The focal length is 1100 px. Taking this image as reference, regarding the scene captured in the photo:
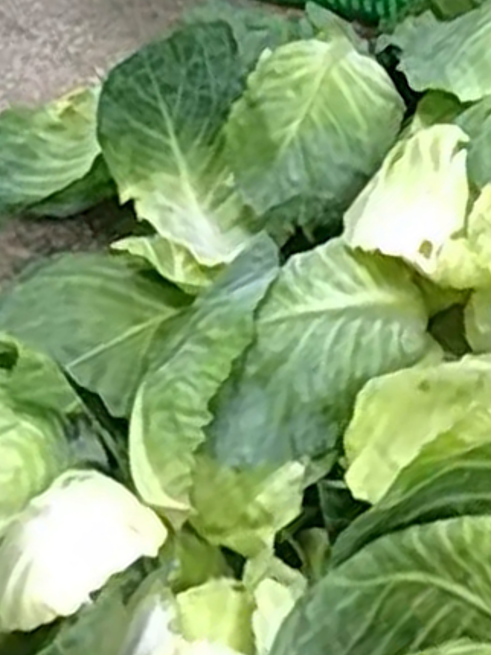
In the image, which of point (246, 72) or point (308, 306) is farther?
point (246, 72)

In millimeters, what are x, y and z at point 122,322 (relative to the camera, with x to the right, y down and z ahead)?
(-73, -4, 679)

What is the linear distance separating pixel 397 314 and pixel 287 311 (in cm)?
5.9

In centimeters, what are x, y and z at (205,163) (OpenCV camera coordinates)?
(-2.7, -11.2, 75.3)

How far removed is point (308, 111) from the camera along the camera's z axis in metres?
0.685

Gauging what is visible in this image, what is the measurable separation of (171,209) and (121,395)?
0.137 meters

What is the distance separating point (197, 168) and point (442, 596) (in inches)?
13.60

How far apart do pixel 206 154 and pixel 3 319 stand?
17.7 centimetres

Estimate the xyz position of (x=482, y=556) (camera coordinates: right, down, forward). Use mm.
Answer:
(107, 102, 500)

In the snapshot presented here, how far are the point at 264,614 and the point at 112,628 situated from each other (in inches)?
2.84

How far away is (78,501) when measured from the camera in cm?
58.1

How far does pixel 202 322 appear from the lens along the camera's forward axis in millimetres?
600

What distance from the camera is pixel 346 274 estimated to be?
23.02 inches

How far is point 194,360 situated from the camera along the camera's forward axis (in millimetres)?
580

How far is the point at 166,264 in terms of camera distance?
69.5 cm

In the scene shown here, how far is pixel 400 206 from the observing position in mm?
578

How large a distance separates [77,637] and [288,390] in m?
0.153

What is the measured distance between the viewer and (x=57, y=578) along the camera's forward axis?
0.557 metres

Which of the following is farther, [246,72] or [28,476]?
[246,72]

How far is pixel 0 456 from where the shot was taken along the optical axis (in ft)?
2.003
